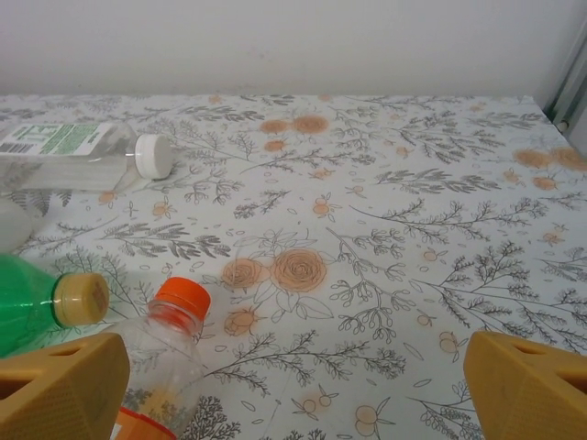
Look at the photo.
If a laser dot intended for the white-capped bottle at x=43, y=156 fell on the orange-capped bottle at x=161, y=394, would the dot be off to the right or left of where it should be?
right
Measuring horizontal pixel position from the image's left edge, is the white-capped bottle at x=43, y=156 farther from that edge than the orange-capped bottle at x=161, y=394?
no
